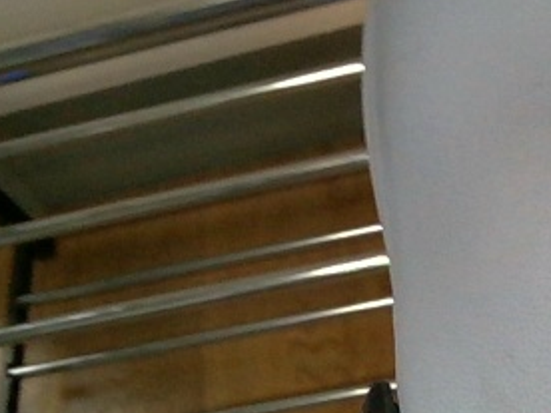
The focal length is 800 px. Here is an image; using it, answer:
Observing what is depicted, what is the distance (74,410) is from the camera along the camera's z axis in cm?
65.4

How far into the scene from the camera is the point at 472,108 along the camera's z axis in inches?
3.22

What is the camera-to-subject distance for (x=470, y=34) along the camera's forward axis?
87mm

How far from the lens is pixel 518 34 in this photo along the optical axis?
0.271ft

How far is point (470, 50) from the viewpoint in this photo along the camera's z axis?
3.39 inches

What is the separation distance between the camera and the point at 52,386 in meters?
0.668

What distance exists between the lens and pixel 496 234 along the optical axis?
0.239ft
